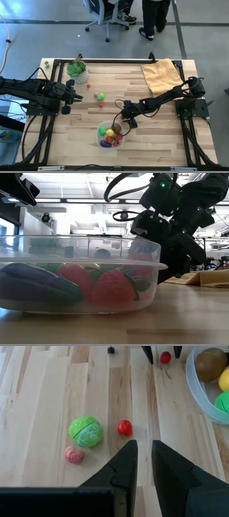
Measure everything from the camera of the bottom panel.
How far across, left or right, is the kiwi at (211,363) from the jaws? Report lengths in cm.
right by 12.2 centimetres
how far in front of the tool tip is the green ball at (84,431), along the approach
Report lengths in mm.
approx. 158 millimetres
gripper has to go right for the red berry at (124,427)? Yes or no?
no
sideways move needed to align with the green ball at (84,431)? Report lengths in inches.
left by 3.0 inches
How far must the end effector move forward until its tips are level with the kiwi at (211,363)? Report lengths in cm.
approx. 22.9 centimetres
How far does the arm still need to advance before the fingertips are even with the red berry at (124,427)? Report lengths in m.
approx. 0.180 metres
